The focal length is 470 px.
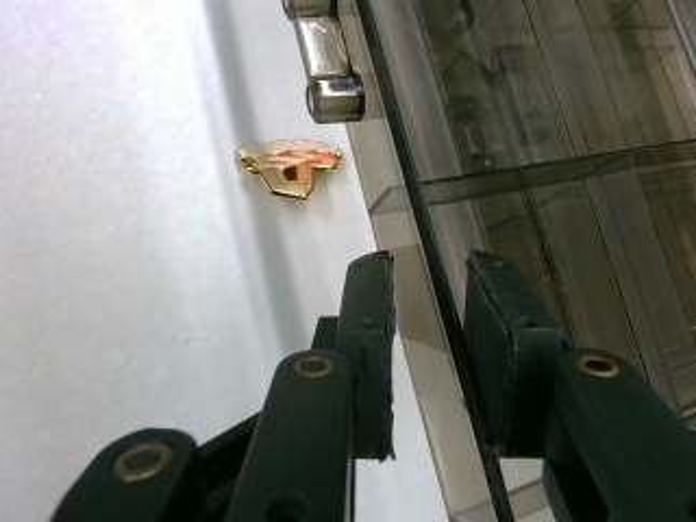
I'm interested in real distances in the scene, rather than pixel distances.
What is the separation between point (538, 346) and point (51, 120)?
17.1cm

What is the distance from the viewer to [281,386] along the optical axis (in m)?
0.066

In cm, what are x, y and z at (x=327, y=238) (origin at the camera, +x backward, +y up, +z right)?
(-18.2, 0.9, -0.7)

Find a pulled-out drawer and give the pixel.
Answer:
(418, 218)

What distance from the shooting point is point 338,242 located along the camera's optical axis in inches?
7.19

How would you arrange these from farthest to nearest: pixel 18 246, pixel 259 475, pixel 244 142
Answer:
1. pixel 244 142
2. pixel 18 246
3. pixel 259 475

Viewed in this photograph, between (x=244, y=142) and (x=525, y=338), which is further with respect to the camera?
(x=244, y=142)

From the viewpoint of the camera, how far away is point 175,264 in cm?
16.6

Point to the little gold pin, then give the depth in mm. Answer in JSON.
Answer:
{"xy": [288, 166], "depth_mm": 175}

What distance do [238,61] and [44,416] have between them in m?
0.139

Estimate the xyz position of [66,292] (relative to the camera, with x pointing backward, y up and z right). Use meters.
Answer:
(-0.156, -0.010, -0.088)

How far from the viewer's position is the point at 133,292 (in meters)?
0.161

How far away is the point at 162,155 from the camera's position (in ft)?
0.568

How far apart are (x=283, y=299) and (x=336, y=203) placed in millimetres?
43

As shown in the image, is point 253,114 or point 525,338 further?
point 253,114

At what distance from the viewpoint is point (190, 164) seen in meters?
0.175

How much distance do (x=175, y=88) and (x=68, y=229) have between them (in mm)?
63

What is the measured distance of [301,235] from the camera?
0.180 metres

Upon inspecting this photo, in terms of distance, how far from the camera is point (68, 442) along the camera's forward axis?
0.483 feet
